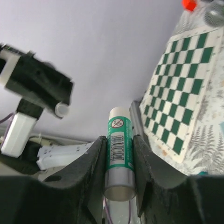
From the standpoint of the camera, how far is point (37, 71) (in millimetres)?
347

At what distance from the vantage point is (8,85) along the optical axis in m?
0.36

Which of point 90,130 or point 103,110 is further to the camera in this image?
point 90,130

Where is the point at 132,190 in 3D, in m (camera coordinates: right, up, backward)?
(0.011, -0.043, -0.110)

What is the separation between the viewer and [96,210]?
0.291 feet

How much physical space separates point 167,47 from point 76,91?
1.362ft

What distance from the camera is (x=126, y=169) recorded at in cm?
11.8

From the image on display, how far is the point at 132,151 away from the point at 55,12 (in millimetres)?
693

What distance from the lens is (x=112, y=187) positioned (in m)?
0.11

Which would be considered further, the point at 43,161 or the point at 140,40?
the point at 140,40

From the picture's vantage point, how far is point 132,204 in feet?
2.19

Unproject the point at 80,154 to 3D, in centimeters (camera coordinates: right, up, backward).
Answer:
(-9.5, -13.0, -62.5)

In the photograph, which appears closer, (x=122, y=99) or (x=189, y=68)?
(x=189, y=68)

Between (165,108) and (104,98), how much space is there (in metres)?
0.37

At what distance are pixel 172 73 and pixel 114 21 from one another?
288 millimetres

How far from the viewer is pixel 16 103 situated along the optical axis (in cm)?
89.8

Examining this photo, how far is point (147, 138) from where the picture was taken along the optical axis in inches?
26.59
